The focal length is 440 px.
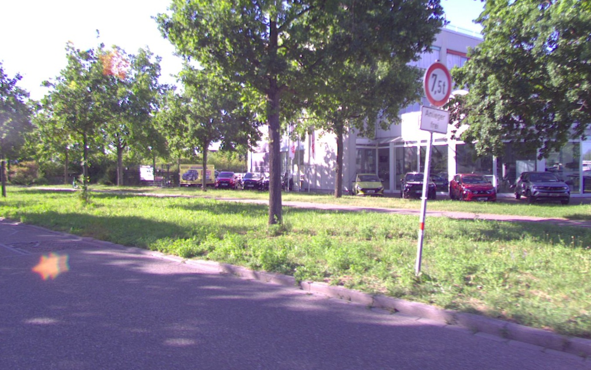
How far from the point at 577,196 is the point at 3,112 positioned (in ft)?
111

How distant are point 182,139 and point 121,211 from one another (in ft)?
45.5

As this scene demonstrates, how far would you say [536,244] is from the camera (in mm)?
8892

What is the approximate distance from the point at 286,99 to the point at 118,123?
11.5 m

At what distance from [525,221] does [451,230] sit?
165 inches

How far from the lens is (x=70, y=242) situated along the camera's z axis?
11.0 m

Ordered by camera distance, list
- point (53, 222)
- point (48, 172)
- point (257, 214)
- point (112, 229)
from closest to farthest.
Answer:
point (112, 229)
point (53, 222)
point (257, 214)
point (48, 172)

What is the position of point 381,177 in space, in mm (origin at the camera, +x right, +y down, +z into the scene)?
(6378, -592, 32334)

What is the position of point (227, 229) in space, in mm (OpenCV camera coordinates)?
(-1672, 1068, 11025)

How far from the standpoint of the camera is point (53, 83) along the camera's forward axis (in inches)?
726

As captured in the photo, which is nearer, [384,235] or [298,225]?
[384,235]

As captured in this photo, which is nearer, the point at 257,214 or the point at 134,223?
the point at 134,223

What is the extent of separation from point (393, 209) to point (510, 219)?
5003mm

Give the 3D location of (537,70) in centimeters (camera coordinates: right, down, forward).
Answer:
(743, -338, 1310)

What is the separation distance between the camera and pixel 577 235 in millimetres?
9943

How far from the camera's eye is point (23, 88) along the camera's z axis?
2821 centimetres

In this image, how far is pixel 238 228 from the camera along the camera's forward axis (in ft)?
37.1

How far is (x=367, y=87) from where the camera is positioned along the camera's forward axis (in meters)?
11.7

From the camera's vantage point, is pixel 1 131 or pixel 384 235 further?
pixel 1 131

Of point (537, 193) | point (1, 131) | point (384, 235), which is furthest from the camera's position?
point (1, 131)

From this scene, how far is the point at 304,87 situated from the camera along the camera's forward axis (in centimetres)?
1123

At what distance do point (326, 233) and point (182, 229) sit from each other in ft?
13.3

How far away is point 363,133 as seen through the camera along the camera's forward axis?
26.2 metres
